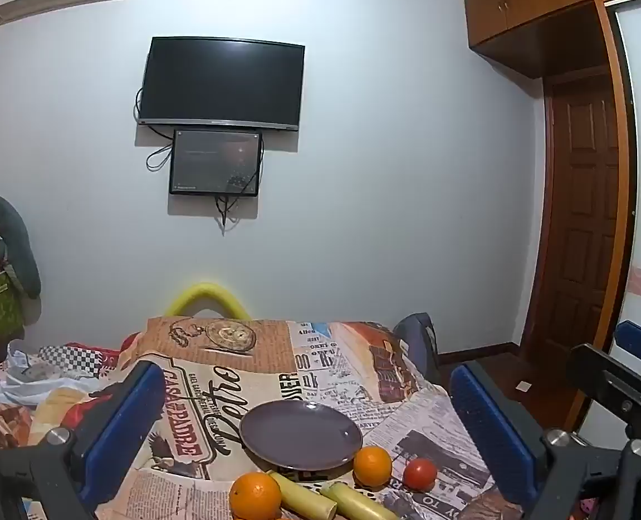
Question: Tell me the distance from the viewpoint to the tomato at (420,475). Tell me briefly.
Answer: 1.3 feet.

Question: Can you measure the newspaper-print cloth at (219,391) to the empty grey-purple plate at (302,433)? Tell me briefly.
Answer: ~0.7 feet

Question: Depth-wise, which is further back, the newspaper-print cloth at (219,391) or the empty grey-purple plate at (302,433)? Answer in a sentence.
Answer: It's the newspaper-print cloth.

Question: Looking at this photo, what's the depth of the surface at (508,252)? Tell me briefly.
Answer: Close to 6.7 feet.

